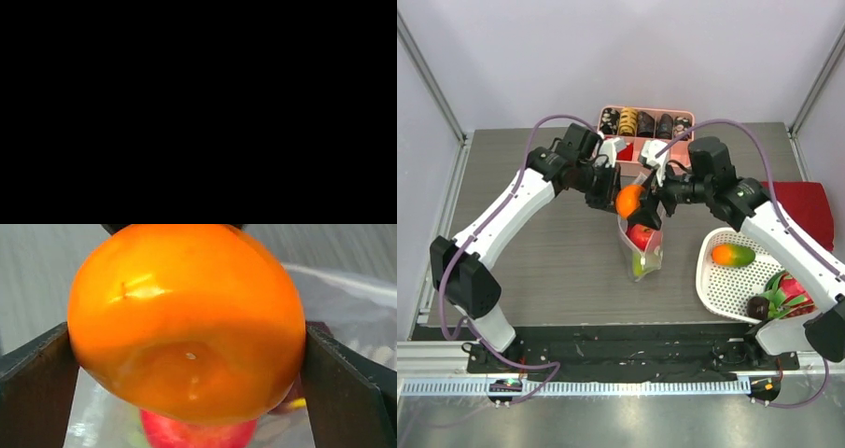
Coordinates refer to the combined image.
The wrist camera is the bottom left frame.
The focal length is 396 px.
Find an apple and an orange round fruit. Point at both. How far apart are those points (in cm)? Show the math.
Apple: pixel (197, 444), depth ≈ 22.5 cm
Orange round fruit: pixel (188, 314), depth ≈ 11.0 cm
Offset across the image ≈ 8.2 cm
Depth offset = 22.5 − 11.0 = 11.5 cm
Distance = √(offset across the image² + depth offset²) = √(8.2² + 11.5²) = 14.1 cm
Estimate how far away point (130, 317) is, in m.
0.11
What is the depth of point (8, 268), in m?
0.43
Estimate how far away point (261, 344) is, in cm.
11.9
